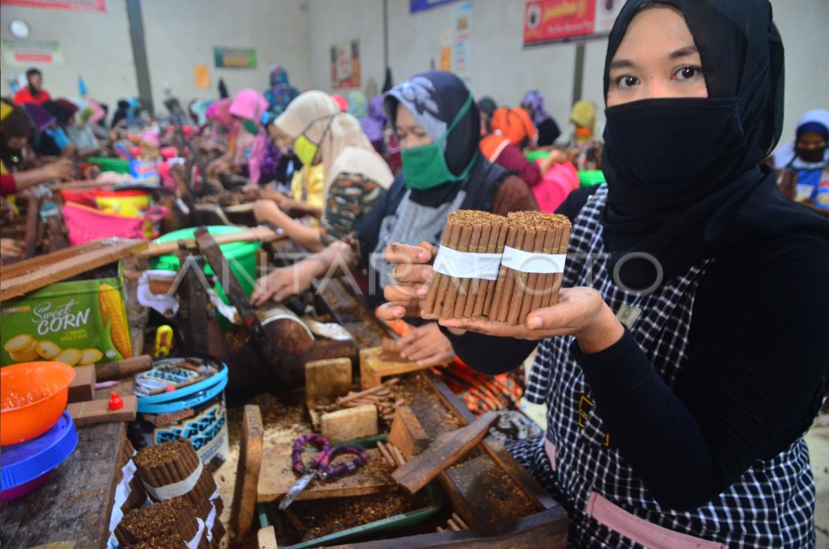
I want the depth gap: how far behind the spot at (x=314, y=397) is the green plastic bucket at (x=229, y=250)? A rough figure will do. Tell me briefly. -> About 23 centimetres further away.
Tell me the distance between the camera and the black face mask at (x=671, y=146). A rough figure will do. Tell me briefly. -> Maybe 67 centimetres.
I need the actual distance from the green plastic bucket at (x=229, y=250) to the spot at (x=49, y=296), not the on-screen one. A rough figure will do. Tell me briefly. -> Around 49 centimetres, point to point.
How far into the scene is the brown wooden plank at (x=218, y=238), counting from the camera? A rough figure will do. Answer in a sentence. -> Its depth is about 135 centimetres.
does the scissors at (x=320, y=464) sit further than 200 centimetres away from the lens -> no
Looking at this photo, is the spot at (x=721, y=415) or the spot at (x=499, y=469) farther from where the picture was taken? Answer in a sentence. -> The spot at (x=499, y=469), it's more distant.
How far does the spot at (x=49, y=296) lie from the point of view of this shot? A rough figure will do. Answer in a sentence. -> I'd say 84 centimetres.
